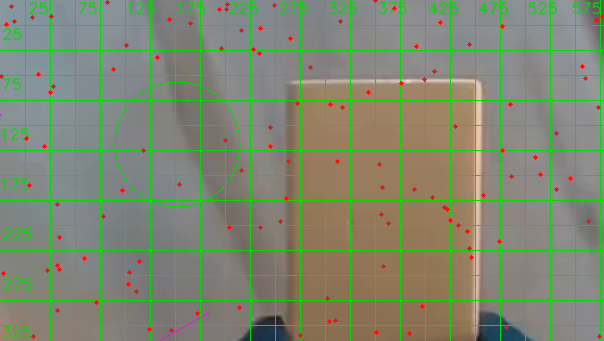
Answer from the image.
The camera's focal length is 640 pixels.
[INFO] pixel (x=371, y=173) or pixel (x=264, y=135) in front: Pixel (x=371, y=173)
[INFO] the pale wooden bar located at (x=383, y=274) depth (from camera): 9.5 centimetres
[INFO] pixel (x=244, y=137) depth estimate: 15.1 centimetres
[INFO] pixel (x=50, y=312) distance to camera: 14.3 centimetres
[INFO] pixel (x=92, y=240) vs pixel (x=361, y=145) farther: Pixel (x=92, y=240)
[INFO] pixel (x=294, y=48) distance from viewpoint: 15.4 centimetres
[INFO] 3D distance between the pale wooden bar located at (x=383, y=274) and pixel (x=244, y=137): 6.5 centimetres
